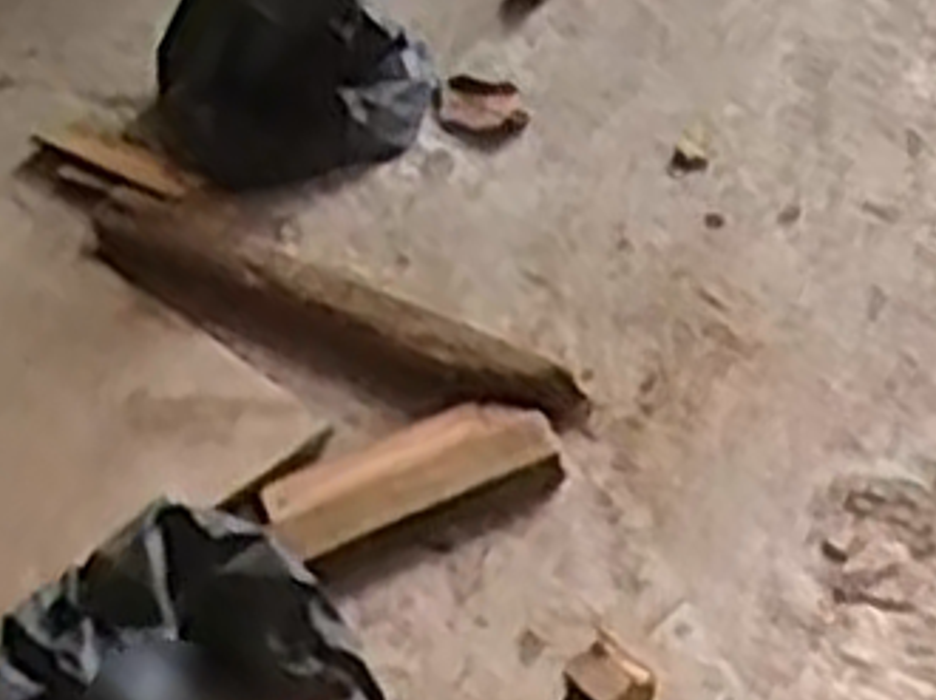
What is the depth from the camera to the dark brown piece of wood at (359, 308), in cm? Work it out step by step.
Edge pixels: (93, 214), (574, 419)
Physical size parallel to the image plane ≈ 26.8 cm
Apparent size = √((574 - 93)² + (419 - 214)²) = 523 px
Focal length ≈ 1960 px
Distance = focal length · physical size / apparent size = 1960 · 26.8 / 523 = 100.4 cm
